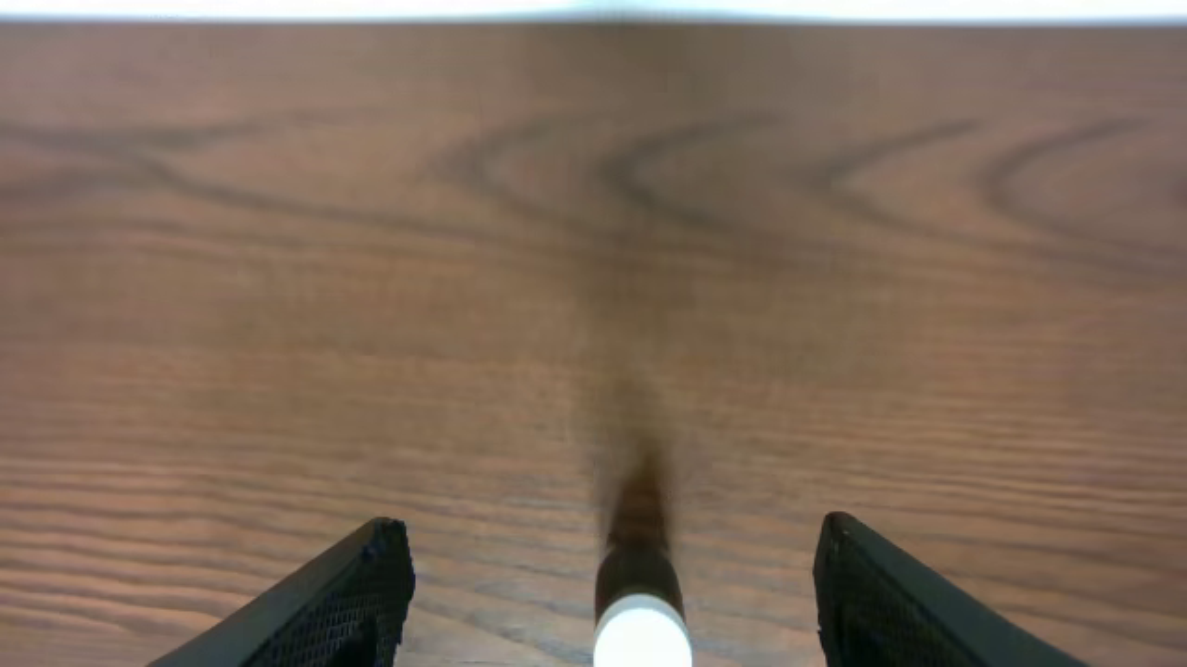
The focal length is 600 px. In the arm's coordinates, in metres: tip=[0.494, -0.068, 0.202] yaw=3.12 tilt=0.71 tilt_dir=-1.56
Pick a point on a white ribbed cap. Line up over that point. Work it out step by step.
White ribbed cap: pixel (640, 636)
Going straight down, the gripper lands at: (606, 510)
Offset right in the image ≈ 0.013 m
Offset up in the image ≈ -0.033 m
Image right, in the arm's axes = (cos(yaw), sin(yaw)) = (cos(3.12), sin(3.12)) = (-1.000, 0.022)
Image up, in the arm's axes = (-sin(yaw), cos(yaw)) = (-0.022, -1.000)
Move = offset right × image right + offset up × image up = 0.013 × (-1.000, 0.022) + (-0.033) × (-0.022, -1.000) = (-0.012, 0.033) m
Goal = tip + move = (0.494, -0.068) + (-0.012, 0.033) = (0.482, -0.035) m
Distance to move = √((-0.012)² + 0.033²) = 0.035 m
Lined up before moving (within 0.02 m)? 0.035 ≥ 0.02, so no
